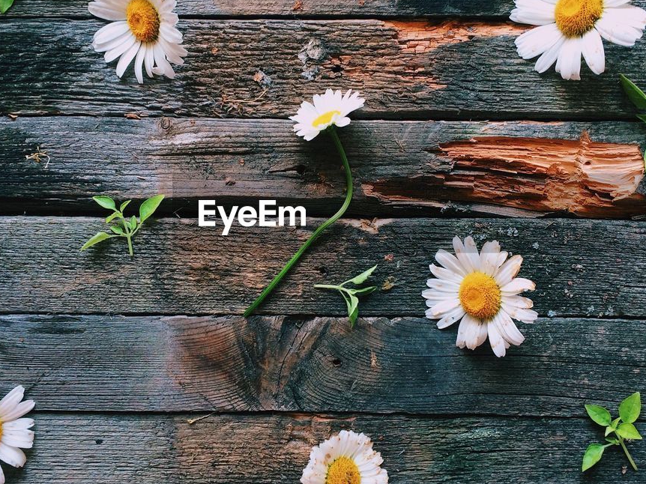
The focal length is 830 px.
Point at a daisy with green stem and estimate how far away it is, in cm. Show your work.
Pixel: (309, 129)
Opposite edges: (249, 314), (339, 91)
Size in the image = √((339 - 249)² + (314 - 91)²) = 240 px
Physical size ≈ 11.2 cm
Distance = focal length · physical size / size in the image = 830 · 11.2 / 240 = 38.7 cm
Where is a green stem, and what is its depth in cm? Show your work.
Pixel: (316, 231)
Opposite edges: (249, 314), (349, 162)
Size in the image = √((349 - 249)² + (314 - 162)²) = 182 px
Physical size ≈ 8.7 cm
Distance = focal length · physical size / size in the image = 830 · 8.7 / 182 = 39.7 cm
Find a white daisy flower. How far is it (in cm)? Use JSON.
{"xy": [579, 9], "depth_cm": 38.6}
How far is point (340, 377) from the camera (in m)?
0.402
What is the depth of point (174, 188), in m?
0.404
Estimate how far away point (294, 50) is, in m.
0.403
